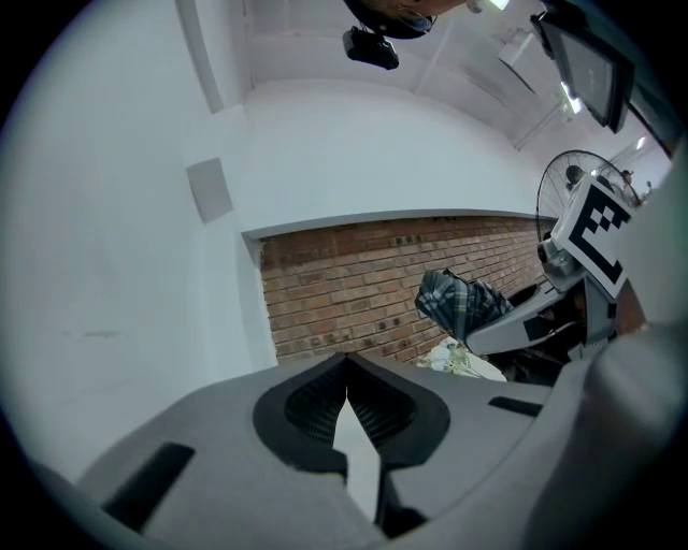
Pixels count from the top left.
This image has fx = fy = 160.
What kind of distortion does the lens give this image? Fisheye, with dark corners
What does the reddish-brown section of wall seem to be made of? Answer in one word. Brick
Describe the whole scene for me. A wide-angle view looks past a grey gripper with black fingertips into a room with white walls and a section of brickwork. On the right are a wire-guarded fan, a black-and-white square marker on another device, and some dark plaid fabric. Lights are visible at the top right, and part of a person or their headgear shows at the top edge.
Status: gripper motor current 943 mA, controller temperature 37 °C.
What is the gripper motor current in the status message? The gripper motor current is 943 mA.
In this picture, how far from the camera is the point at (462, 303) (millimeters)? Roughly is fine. About 145 mm.
